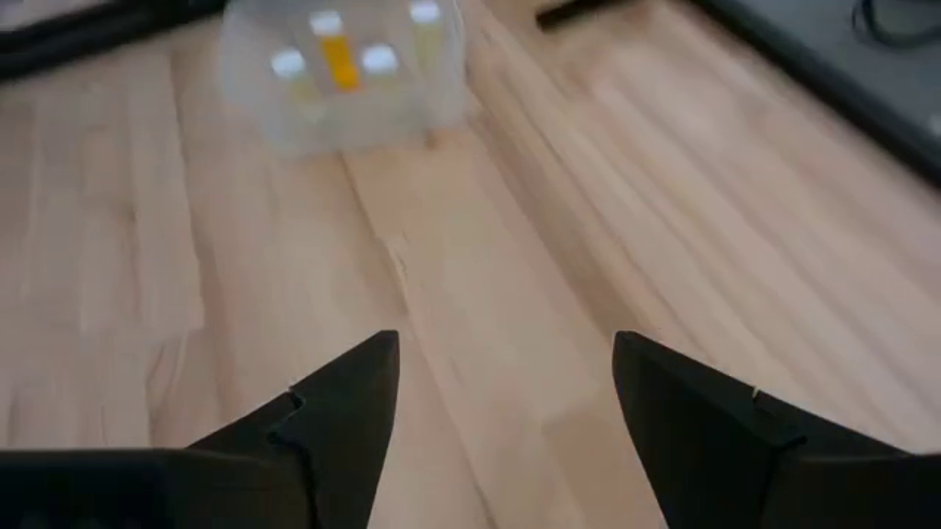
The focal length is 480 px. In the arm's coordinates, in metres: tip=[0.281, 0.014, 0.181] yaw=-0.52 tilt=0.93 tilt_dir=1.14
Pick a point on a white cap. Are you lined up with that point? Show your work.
White cap: pixel (321, 27)
Going straight down, the gripper lands at: (526, 478)
Offset right in the picture: about -0.156 m
Offset up in the picture: about 0.357 m
Picture right, in the arm's axes = (cos(yaw), sin(yaw)) = (cos(-0.52), sin(-0.52)) = (0.868, -0.497)
Picture up, in the arm's axes = (-sin(yaw), cos(yaw)) = (0.497, 0.868)
Move = offset right * picture right + offset up * picture up = -0.156 * (0.868, -0.497) + 0.357 * (0.497, 0.868) = (0.042, 0.387) m
Target = tip + move = (0.281, 0.014) + (0.042, 0.387) = (0.323, 0.401) m
Length of the move = sqrt(0.042^2 + 0.387^2) = 0.389 m
Lined up (within 0.02 m)? 0.389 >= 0.02, so no
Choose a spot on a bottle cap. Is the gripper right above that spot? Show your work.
Bottle cap: pixel (288, 59)
Going straight down, the gripper lands at: (526, 478)
Offset right in the picture: about -0.174 m
Offset up in the picture: about 0.310 m
Picture right, in the arm's axes = (cos(yaw), sin(yaw)) = (cos(-0.52), sin(-0.52)) = (0.868, -0.497)
Picture up, in the arm's axes = (-sin(yaw), cos(yaw)) = (0.497, 0.868)
Move = offset right * picture right + offset up * picture up = -0.174 * (0.868, -0.497) + 0.310 * (0.497, 0.868) = (0.003, 0.356) m
Target = tip + move = (0.281, 0.014) + (0.003, 0.356) = (0.284, 0.370) m
Length of the move = sqrt(0.003^2 + 0.356^2) = 0.356 m
Lined up (within 0.02 m)? 0.356 >= 0.02, so no
